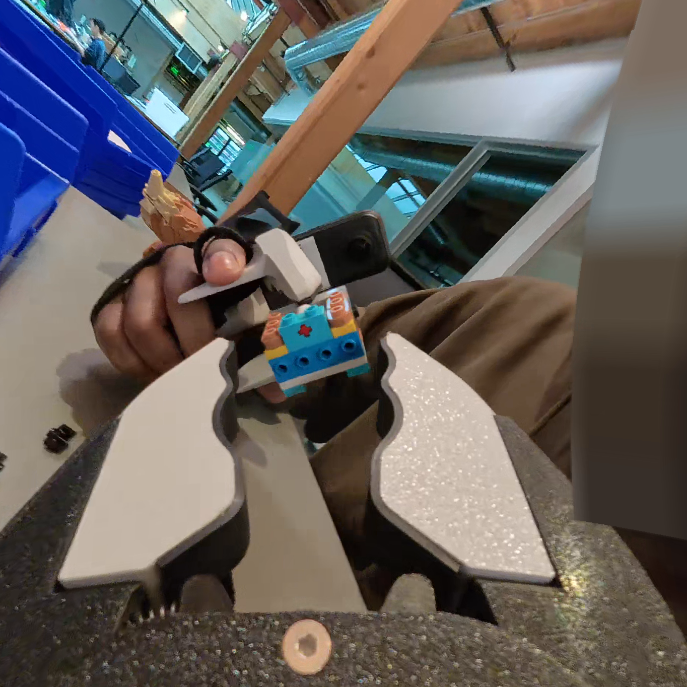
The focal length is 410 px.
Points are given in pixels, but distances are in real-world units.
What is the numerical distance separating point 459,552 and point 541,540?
1.4cm

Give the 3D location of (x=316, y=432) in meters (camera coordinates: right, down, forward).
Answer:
(-0.033, 0.103, 0.451)

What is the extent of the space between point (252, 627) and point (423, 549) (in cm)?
2.9

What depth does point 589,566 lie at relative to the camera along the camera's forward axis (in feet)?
0.208

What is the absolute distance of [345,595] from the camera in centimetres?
26.3

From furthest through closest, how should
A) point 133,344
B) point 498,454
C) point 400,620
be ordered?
point 133,344 → point 498,454 → point 400,620

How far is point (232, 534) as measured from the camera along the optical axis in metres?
0.068

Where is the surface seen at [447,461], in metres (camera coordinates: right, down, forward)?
(0.020, 0.024, 0.082)

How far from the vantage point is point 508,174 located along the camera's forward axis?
3614mm

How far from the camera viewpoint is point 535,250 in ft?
7.875

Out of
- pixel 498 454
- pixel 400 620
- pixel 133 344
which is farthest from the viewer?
pixel 133 344

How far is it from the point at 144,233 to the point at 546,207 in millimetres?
2428

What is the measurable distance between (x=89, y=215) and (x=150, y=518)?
526 millimetres

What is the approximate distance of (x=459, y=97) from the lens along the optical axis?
3812mm

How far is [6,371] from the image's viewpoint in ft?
0.640

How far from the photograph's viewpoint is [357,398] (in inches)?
16.36

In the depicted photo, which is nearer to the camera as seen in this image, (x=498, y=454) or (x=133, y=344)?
(x=498, y=454)

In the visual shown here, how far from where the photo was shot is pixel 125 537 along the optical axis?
62 mm

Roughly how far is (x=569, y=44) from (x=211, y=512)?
407.9 cm

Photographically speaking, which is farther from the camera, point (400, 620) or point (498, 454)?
point (498, 454)

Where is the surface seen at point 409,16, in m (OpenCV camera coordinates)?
(0.229, -1.191, 1.613)

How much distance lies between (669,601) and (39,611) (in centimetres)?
27.1

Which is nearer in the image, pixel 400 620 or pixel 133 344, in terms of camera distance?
pixel 400 620
